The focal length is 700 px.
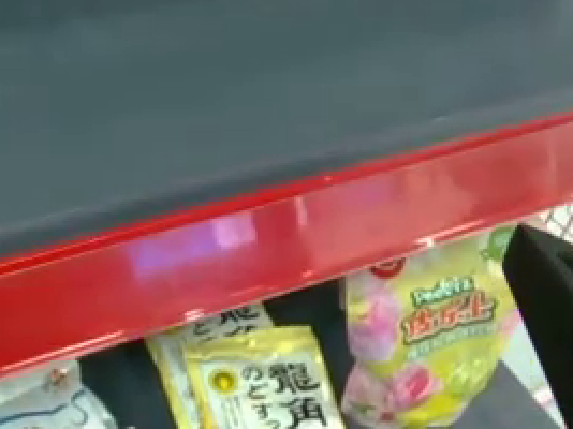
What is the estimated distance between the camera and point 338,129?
0.274 metres

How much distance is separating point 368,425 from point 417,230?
0.412 m

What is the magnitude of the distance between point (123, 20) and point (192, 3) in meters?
0.037

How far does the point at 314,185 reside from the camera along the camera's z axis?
258mm

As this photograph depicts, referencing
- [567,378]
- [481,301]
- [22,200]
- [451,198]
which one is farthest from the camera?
[481,301]

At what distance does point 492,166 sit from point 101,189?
15.4cm

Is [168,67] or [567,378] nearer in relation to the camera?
[567,378]

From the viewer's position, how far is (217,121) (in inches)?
10.71

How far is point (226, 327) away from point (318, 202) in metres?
0.444

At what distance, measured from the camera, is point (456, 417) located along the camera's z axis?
2.169 ft

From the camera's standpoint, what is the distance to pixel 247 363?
655mm

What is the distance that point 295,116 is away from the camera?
0.912ft

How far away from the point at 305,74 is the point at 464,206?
0.278 ft

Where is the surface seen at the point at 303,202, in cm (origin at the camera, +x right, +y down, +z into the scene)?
(0.5, -0.4, 25.7)

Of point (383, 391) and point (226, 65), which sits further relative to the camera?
point (383, 391)

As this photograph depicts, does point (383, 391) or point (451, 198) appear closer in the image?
point (451, 198)

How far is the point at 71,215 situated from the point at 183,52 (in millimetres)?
113

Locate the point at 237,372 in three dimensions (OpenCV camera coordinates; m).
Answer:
(-0.046, 0.147, 0.644)

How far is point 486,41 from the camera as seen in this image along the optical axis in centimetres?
33.6

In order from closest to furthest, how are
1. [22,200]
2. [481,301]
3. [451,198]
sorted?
[22,200], [451,198], [481,301]

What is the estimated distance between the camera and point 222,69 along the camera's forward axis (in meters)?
0.301

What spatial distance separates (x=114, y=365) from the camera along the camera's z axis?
657 millimetres

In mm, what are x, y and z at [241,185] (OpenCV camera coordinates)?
(-16, -10, 249)
